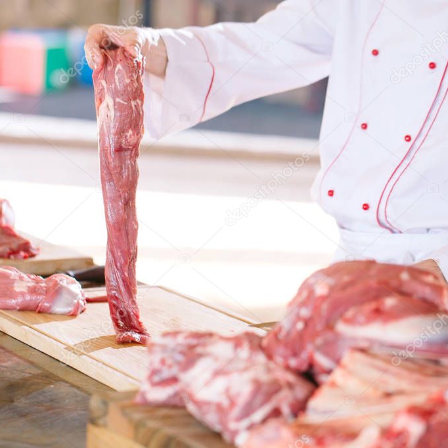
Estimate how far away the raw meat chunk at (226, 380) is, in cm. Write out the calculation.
Opposite edges: (148, 344), (299, 412)
Actual span ≈ 24.1 cm
Span in pixels = √((299 − 148)² + (412 − 344)²) = 166 px
Focal length ≈ 820 px
Distance from the camera = focal length × actual span / span in pixels = 820 × 24.1 / 166 = 119.0 cm
